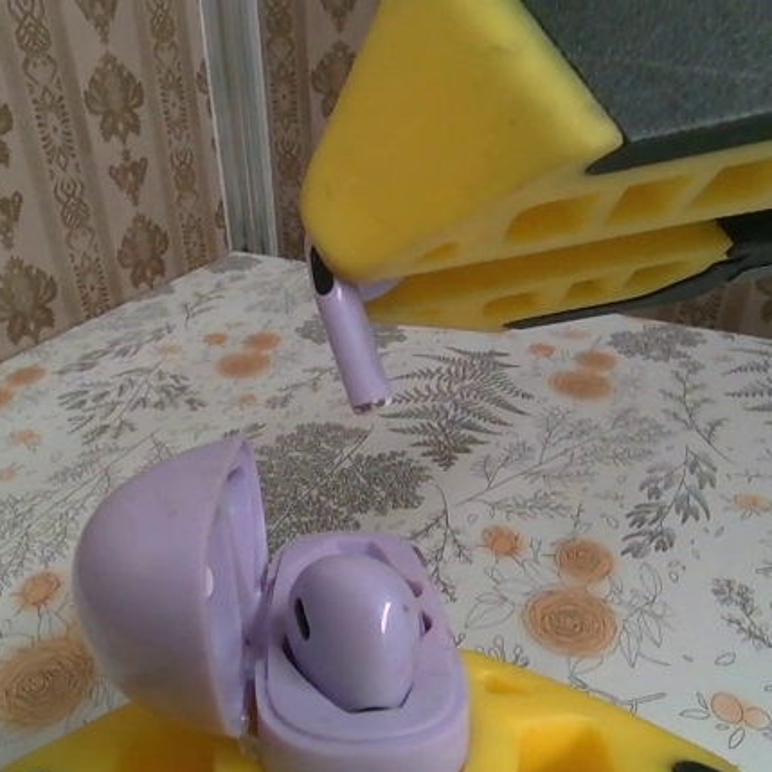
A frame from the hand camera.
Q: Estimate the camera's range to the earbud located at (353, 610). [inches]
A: About 2.5 in.
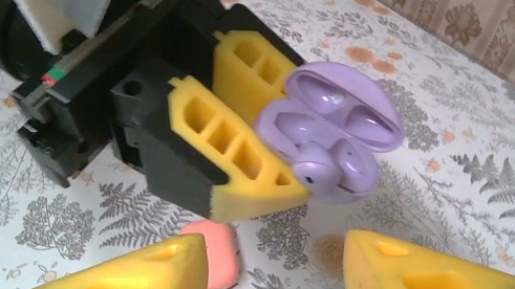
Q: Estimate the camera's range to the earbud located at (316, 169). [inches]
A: About 5.0 in.
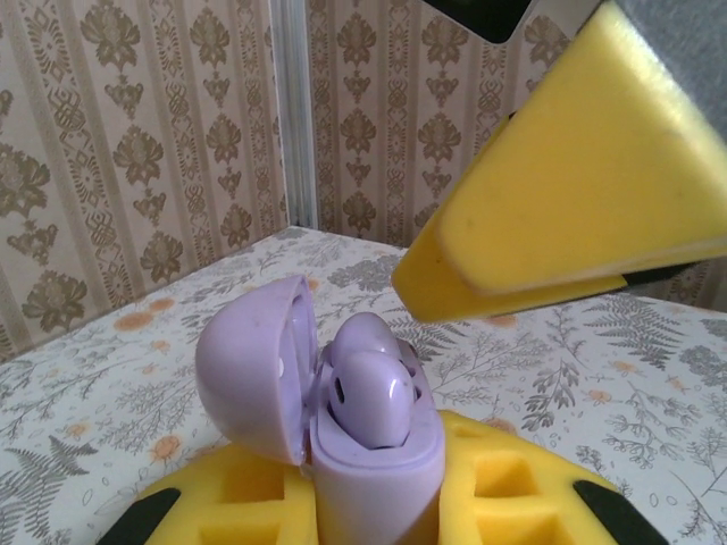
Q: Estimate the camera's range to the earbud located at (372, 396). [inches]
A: About 2.4 in.
